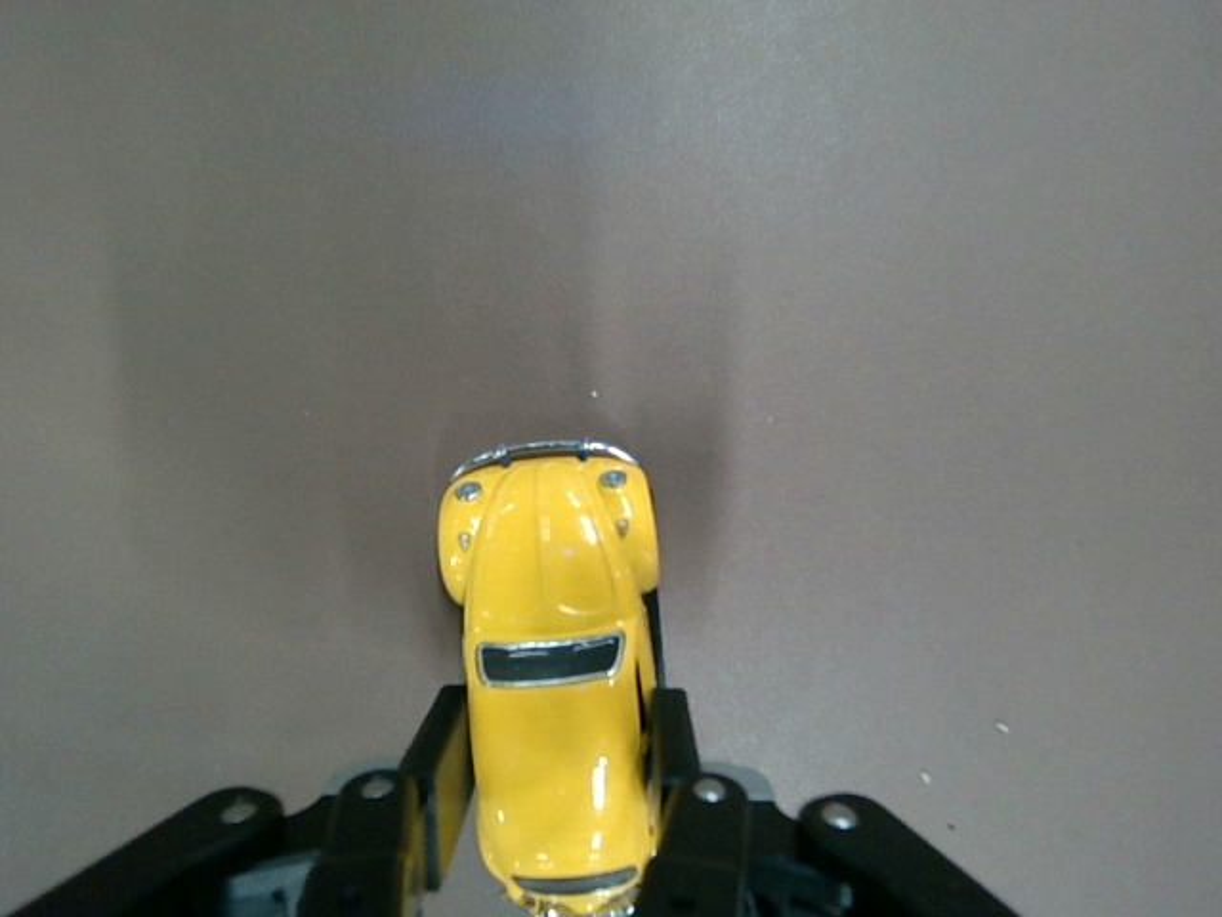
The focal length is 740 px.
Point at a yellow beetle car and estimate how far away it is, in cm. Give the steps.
Location: (545, 526)
Edges: (466, 678), (655, 678)
Size in pixels = 655 − 466 = 189 px
Real size ≈ 3.7 cm
Distance = focal length × real size ÷ size in pixels = 740 × 3.7 ÷ 189 = 14.5 cm
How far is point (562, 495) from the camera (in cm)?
14.0
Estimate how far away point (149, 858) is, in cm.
10.0
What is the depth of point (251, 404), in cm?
16.4
